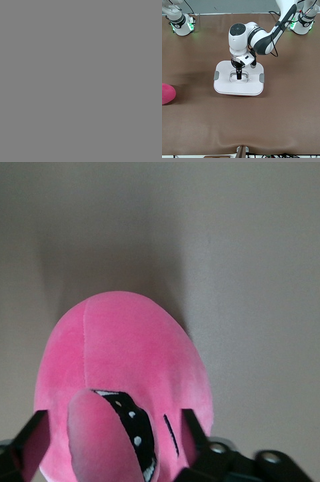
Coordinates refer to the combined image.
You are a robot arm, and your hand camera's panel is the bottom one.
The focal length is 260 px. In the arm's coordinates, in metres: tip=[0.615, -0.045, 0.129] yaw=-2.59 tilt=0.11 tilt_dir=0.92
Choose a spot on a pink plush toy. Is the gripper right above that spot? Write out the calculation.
Pink plush toy: pixel (117, 362)
Going straight down, the gripper lands at: (115, 417)
Gap right in the image ≈ 0.001 m
Gap up in the image ≈ 0.034 m
Image right, in the arm's axes = (cos(yaw), sin(yaw)) = (cos(-2.59), sin(-2.59)) = (-0.852, -0.524)
Image up, in the arm's axes = (-sin(yaw), cos(yaw)) = (0.524, -0.852)
Move = gap right × image right + gap up × image up = 0.001 × (-0.852, -0.524) + 0.034 × (0.524, -0.852) = (0.017, -0.029) m
Target = tip + move = (0.615, -0.045) + (0.017, -0.029) = (0.632, -0.074) m
Length of the move = √(0.017² + (-0.029)²) = 0.034 m
Lined up (within 0.02 m)? 0.034 ≥ 0.02, so no
